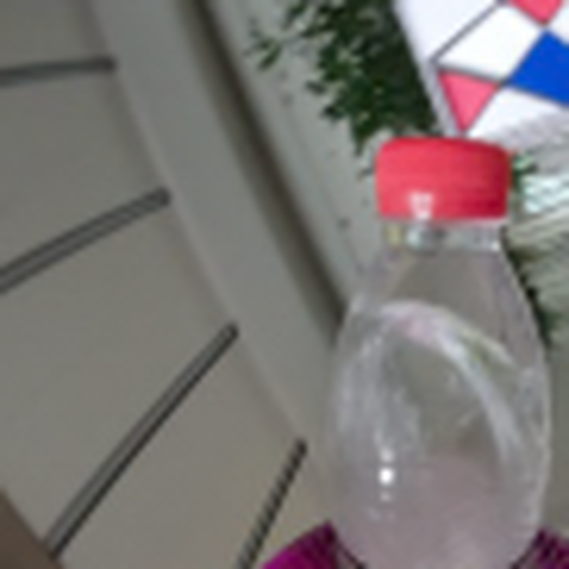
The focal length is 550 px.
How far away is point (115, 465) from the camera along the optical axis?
2988mm

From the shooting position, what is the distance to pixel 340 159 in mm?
7570

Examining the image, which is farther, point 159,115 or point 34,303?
point 159,115

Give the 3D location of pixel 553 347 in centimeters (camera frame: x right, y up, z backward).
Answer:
(330.3, -77.2, -618.0)

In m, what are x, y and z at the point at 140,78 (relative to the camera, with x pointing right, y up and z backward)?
(-1.292, 1.697, -4.264)

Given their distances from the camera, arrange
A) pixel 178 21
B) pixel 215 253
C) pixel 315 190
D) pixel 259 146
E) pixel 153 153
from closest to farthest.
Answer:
pixel 153 153, pixel 215 253, pixel 178 21, pixel 259 146, pixel 315 190

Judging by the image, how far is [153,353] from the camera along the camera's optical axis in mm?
3612

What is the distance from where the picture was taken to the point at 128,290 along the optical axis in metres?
3.60

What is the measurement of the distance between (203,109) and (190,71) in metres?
0.41

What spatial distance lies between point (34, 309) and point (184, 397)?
128.4 cm

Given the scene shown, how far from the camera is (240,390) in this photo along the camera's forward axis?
428.4 centimetres

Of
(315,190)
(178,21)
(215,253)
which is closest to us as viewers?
(215,253)

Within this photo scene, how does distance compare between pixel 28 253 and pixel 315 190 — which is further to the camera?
pixel 315 190

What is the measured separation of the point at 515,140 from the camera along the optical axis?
0.59m

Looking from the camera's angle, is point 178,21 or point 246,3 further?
point 246,3

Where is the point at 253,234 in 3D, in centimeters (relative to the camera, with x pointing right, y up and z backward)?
(-30.6, 46.6, -512.5)

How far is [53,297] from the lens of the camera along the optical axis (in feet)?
9.97

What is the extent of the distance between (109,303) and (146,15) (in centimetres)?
277.1

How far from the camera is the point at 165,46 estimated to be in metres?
4.67

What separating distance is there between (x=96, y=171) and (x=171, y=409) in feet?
5.54

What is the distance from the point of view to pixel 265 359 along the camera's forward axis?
4670 millimetres

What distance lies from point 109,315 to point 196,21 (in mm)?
3510

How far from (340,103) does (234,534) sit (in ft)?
9.83
